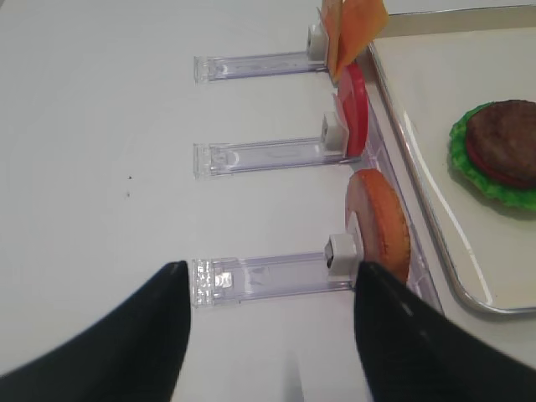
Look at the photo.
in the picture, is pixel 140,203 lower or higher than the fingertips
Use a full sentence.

Pixel 140,203 is higher in the picture.

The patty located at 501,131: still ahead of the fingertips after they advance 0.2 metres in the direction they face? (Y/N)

Y.

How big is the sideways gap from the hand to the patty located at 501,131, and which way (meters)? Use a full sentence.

The sideways correction needed to align the end effector with the patty located at 501,131 is 0.202 metres right.

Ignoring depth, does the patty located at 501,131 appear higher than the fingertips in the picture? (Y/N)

Y.

